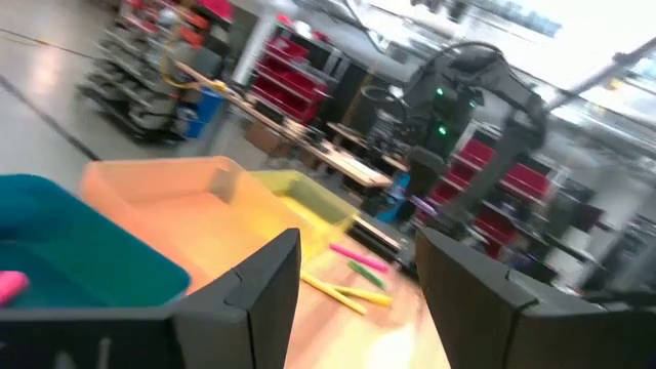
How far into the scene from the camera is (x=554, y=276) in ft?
12.267

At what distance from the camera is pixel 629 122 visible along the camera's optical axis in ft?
12.716

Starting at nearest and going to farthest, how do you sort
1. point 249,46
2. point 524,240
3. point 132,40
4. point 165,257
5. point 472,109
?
point 165,257, point 472,109, point 132,40, point 524,240, point 249,46

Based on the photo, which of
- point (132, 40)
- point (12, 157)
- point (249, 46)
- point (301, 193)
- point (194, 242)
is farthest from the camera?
point (249, 46)

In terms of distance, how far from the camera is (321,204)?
802mm

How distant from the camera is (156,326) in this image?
0.034 m

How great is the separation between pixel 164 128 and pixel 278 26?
3.099 metres

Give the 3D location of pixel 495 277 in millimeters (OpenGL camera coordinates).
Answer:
(35, -19, -70)

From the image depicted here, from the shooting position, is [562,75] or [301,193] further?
[562,75]

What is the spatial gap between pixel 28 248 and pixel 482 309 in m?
0.404

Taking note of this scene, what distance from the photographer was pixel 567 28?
351.4cm

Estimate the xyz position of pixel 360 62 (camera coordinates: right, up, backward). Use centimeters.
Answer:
(45.4, 193.3, -510.4)

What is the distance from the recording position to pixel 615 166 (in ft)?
12.907

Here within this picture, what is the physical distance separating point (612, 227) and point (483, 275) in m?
5.008

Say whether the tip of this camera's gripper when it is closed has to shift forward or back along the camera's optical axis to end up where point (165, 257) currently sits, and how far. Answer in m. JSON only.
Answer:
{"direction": "forward", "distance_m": 0.176}

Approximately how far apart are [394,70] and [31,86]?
4267 millimetres

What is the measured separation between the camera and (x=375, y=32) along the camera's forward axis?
16.608 feet

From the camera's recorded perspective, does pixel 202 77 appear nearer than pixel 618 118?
Yes

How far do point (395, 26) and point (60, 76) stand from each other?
4213 millimetres

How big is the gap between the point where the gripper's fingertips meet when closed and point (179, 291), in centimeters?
22.9

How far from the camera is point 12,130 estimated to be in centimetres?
208.3

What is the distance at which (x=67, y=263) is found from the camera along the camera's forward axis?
0.312 meters

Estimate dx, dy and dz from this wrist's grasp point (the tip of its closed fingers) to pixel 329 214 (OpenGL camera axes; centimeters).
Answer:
(-1.3, -4.6, -68.7)

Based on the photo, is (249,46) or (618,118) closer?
(618,118)

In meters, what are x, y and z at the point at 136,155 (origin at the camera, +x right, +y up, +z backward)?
(-1.554, 0.258, -2.641)

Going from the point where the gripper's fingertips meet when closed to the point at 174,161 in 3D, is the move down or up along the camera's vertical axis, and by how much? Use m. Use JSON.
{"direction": "up", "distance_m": 0.054}

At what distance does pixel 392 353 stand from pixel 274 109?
7.128 ft
